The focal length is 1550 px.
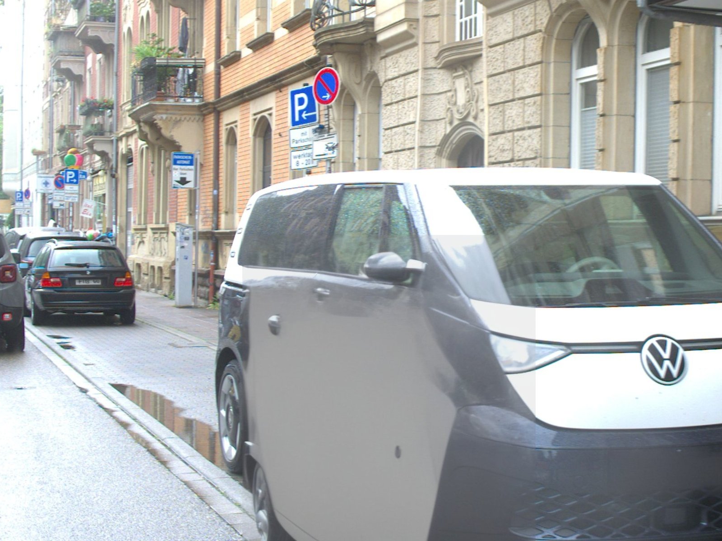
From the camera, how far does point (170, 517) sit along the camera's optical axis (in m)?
8.54

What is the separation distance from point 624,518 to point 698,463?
0.38 m

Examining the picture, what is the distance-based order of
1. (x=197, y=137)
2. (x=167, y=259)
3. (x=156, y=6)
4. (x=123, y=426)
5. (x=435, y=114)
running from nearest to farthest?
(x=123, y=426) → (x=435, y=114) → (x=197, y=137) → (x=167, y=259) → (x=156, y=6)

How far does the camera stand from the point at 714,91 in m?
12.5

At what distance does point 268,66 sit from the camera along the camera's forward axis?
28.3 metres

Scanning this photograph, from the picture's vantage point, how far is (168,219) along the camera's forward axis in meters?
39.0

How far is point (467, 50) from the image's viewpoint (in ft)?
57.6

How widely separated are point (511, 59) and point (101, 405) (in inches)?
227

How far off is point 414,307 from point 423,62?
12.4 metres

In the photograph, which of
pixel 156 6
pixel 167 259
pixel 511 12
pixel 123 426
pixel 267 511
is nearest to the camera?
pixel 267 511

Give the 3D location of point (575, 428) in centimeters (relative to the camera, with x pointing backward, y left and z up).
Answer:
(-641, -89, -65)

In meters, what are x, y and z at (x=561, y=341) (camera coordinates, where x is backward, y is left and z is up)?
(-6.51, -0.84, -0.29)

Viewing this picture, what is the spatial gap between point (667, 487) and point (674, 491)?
6cm

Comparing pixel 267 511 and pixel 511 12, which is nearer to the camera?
pixel 267 511

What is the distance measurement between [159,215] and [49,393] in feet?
89.8

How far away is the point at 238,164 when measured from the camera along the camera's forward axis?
102 feet

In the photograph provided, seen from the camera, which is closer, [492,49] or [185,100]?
[492,49]

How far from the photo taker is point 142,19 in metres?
44.7

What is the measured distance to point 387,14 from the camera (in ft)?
68.1

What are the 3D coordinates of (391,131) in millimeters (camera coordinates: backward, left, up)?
(-21462, -427, 1911)

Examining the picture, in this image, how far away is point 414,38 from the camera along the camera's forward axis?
1936 centimetres

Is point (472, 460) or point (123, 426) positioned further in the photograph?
point (123, 426)

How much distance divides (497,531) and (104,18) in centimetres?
4316
